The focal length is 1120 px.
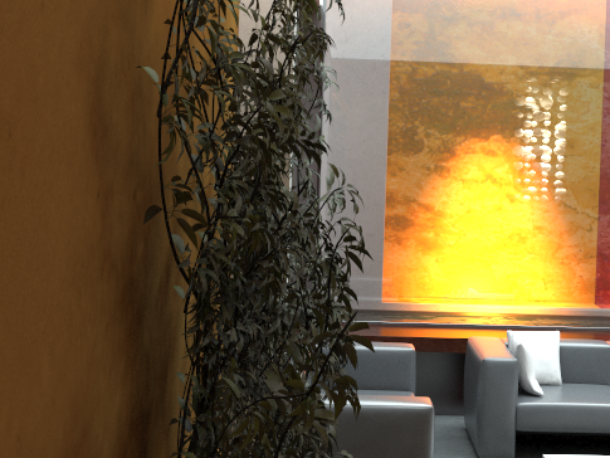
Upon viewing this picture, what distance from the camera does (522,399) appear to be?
707 centimetres

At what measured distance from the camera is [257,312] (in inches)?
120

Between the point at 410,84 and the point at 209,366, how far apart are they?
19.7ft

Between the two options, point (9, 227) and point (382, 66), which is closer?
point (9, 227)

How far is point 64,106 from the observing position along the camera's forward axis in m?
2.12

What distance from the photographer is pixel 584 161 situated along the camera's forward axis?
28.3ft

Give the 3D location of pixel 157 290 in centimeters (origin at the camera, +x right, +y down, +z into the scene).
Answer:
(-41, 17, 320)

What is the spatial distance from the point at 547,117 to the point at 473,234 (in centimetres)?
109

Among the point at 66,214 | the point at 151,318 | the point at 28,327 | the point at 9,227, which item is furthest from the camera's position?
the point at 151,318

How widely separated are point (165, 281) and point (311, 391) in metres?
1.11

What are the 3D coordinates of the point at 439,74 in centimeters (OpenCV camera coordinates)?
(105, -120, 863)

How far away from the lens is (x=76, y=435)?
2.31 meters

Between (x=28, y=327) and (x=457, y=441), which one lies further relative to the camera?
(x=457, y=441)

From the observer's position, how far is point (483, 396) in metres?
6.99

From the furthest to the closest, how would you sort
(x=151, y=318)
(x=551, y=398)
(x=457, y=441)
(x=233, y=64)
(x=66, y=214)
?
(x=457, y=441)
(x=551, y=398)
(x=151, y=318)
(x=233, y=64)
(x=66, y=214)

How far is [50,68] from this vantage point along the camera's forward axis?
2016 millimetres

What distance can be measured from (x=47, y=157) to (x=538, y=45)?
23.2 feet

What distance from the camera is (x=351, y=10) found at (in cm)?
864

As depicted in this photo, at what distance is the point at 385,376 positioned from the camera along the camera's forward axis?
730 cm

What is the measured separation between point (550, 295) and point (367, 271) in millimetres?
1455

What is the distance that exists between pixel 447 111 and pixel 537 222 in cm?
113

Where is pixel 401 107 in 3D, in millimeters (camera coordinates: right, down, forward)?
(758, -949, 8665)
